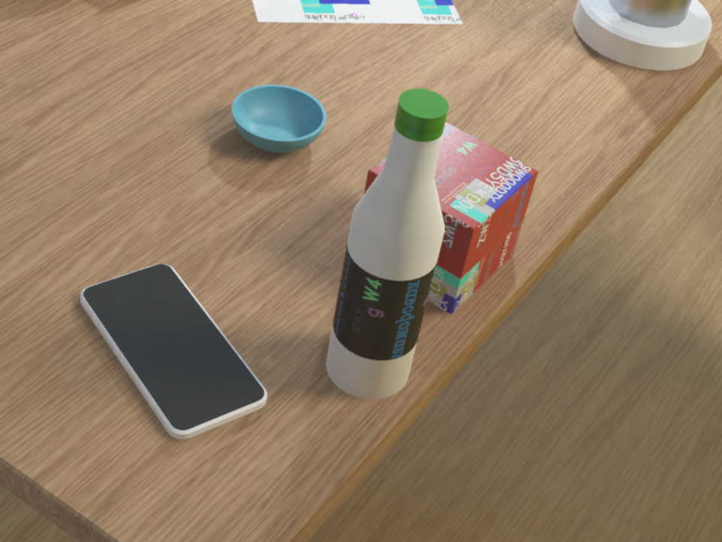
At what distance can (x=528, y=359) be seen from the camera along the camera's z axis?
2021mm

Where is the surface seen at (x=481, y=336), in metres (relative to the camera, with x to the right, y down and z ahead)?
(0.092, 0.050, 0.931)

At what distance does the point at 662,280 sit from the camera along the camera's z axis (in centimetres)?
221.7

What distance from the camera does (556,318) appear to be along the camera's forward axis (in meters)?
2.10

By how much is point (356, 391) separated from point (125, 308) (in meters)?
0.18

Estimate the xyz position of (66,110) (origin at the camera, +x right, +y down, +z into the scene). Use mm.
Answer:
(-252, -137, 1041)

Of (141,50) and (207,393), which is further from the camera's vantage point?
(141,50)

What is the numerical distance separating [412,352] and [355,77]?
38.3 cm

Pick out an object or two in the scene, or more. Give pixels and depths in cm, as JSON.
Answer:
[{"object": "bowl", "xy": [278, 117], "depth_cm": 106.7}]

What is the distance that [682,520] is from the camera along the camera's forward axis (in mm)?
1820

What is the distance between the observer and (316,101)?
3.461 ft

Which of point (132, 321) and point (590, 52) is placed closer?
point (132, 321)

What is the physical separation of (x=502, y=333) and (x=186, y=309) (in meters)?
1.24

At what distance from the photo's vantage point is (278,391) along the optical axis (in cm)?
84.3

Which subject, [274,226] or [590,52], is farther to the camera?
[590,52]

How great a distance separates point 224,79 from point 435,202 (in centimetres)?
41.1

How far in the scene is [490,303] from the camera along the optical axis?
3.079 feet

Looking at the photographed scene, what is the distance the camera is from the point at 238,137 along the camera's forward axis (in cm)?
104.7
